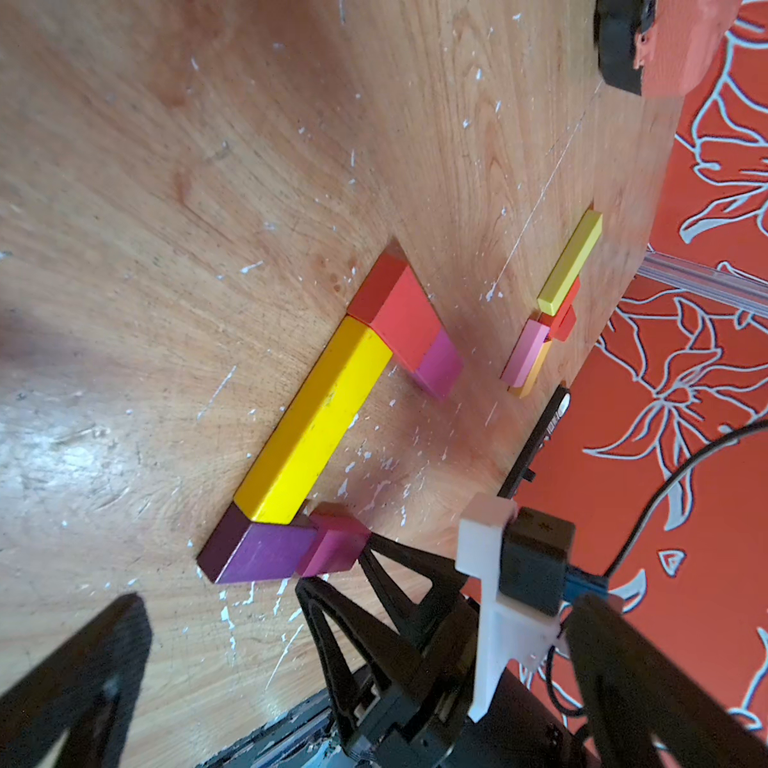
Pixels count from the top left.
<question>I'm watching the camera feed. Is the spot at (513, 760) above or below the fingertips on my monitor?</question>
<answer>Below.</answer>
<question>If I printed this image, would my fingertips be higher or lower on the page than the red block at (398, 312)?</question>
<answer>Lower.</answer>
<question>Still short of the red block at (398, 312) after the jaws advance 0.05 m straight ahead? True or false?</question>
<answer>True.</answer>
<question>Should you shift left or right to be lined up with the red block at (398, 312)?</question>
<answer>Right.</answer>
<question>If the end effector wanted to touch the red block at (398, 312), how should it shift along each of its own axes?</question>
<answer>Right 0.019 m / up 0.024 m / forward 0.119 m.</answer>
